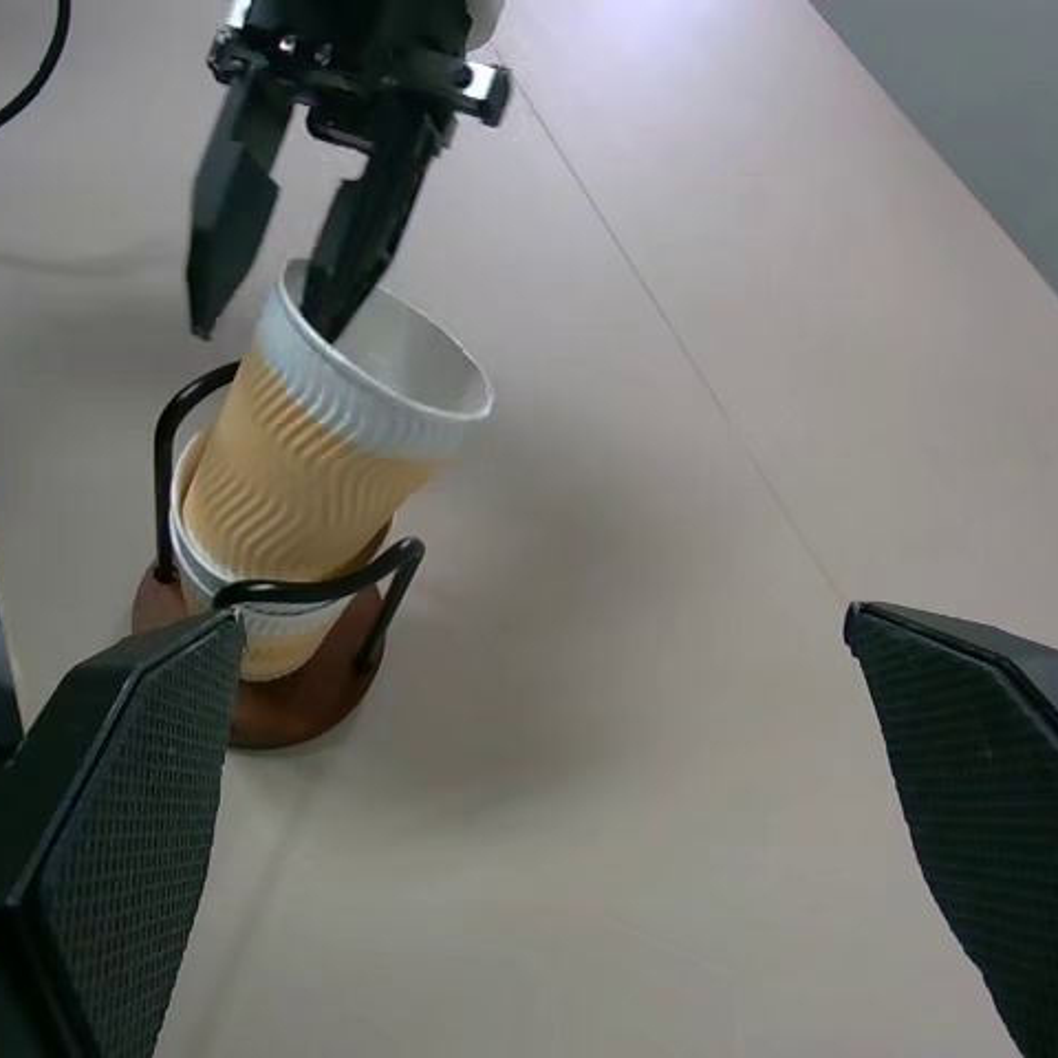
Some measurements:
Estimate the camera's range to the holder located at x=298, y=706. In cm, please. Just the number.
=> 34.7
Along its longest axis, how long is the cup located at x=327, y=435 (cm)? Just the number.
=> 9.4
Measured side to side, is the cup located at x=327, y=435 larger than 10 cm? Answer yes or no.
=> No.
